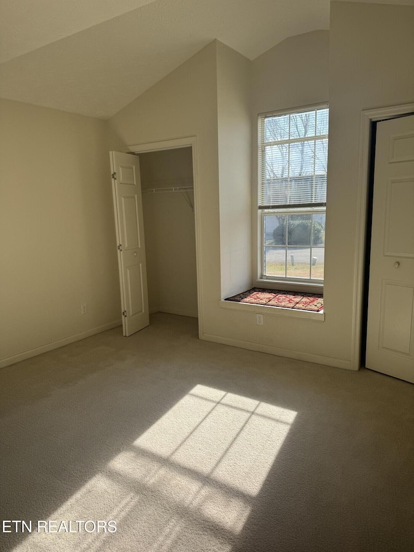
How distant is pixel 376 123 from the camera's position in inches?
118

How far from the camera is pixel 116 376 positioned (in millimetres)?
3395

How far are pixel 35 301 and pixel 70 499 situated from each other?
234 cm

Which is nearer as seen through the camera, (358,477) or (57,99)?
(358,477)

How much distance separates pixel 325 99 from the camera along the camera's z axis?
3.79 metres

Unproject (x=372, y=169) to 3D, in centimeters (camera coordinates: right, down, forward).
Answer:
(140, -91, 317)

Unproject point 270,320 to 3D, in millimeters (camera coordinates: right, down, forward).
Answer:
(636, 445, 3723)

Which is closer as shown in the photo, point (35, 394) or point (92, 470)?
point (92, 470)

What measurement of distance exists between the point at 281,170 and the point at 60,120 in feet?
8.01

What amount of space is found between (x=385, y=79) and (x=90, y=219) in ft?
10.6

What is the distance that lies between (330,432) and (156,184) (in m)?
3.79

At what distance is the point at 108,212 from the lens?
181 inches

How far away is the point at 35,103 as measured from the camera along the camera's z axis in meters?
3.66

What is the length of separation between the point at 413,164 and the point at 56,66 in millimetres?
3058

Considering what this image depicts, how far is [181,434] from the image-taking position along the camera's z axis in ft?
8.26

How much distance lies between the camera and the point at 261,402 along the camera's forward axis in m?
2.87

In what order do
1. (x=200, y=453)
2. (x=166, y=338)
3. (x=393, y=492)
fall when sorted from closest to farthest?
(x=393, y=492) < (x=200, y=453) < (x=166, y=338)

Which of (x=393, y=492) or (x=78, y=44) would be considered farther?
(x=78, y=44)

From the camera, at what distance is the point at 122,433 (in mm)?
2539

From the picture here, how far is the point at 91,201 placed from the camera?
4.36 metres

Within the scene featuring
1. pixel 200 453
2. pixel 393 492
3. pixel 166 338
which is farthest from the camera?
pixel 166 338

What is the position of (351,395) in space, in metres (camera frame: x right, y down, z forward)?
(1.13, 0.93, 2.93)

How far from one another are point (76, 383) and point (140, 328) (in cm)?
139
